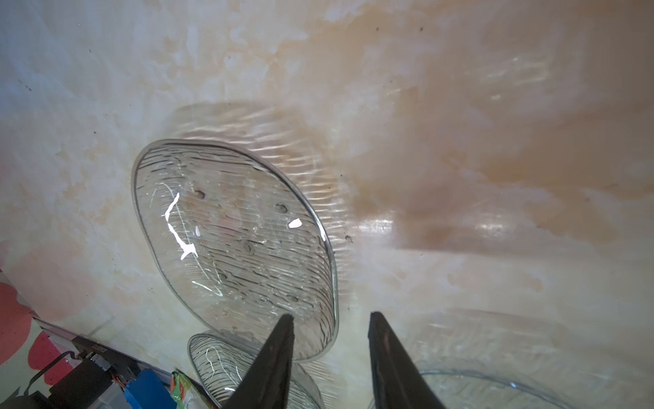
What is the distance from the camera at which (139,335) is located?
1.024ft

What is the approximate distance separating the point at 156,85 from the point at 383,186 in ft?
0.459

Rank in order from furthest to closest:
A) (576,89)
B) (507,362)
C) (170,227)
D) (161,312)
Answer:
(161,312)
(170,227)
(507,362)
(576,89)

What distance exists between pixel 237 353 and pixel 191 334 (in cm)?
6.6

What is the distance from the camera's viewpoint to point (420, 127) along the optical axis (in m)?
0.091

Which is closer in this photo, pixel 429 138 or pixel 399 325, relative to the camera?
pixel 429 138

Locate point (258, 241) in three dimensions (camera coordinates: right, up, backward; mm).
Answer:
(-47, -28, -151)

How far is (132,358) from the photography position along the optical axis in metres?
0.366

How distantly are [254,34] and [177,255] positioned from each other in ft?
0.583

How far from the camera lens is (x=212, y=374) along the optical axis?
0.255 m

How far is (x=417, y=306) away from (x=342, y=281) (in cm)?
4.3

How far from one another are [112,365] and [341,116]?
561 mm

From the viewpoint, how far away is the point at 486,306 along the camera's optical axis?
4.32 inches

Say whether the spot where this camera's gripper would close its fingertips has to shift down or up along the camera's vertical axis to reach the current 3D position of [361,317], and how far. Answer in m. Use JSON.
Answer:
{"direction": "down", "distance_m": 0.021}

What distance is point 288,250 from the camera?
0.144 m

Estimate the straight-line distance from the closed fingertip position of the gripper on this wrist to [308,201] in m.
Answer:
0.057

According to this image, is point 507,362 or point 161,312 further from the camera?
point 161,312

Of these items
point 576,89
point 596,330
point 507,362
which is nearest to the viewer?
point 576,89

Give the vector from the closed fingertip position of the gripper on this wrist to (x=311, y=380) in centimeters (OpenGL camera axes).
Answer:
(-1.5, -9.6, -9.9)

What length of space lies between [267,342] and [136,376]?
1.554 feet

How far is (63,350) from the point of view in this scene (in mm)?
527

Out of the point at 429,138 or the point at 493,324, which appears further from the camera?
the point at 493,324

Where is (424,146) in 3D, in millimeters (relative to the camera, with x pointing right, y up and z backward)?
(38, 19, -93)

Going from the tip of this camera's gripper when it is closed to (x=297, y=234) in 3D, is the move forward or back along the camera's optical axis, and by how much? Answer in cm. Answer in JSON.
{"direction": "forward", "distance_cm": 4.2}

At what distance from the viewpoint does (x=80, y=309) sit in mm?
367

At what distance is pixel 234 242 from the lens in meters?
0.160

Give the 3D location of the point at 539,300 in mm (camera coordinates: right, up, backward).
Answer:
(91, -43, -100)
